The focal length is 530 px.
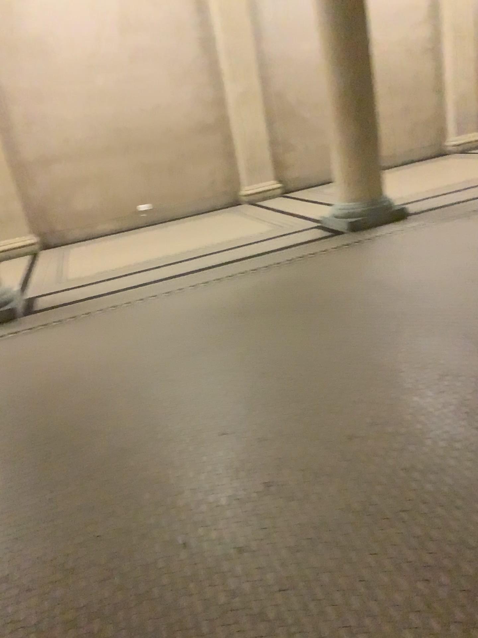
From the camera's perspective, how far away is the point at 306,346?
325 cm

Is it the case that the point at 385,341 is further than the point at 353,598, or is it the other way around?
the point at 385,341

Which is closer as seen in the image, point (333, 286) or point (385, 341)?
point (385, 341)

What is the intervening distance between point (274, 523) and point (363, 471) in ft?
1.40

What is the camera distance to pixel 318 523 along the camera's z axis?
6.14 feet

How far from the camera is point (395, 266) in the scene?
4.38m

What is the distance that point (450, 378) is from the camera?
2602 millimetres

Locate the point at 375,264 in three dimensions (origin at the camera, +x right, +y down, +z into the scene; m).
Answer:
(1.19, -0.41, 4.55)

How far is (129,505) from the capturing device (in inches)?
84.5

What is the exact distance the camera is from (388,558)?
1.68 metres

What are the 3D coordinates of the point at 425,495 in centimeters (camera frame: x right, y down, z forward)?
(67, 66, 190)

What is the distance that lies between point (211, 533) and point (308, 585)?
1.39 ft

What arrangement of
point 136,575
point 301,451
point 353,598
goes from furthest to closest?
point 301,451 → point 136,575 → point 353,598

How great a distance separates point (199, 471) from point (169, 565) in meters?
0.51

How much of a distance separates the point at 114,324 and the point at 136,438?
1.91 m

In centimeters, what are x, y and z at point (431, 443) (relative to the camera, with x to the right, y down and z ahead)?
(79, 54, 217)

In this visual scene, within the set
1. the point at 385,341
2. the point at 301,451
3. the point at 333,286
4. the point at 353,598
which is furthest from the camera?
the point at 333,286

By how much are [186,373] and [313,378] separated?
806 millimetres

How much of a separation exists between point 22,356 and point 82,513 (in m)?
2.19

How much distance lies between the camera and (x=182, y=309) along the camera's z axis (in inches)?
174

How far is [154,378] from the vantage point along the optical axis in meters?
3.24

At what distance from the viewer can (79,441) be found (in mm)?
2703
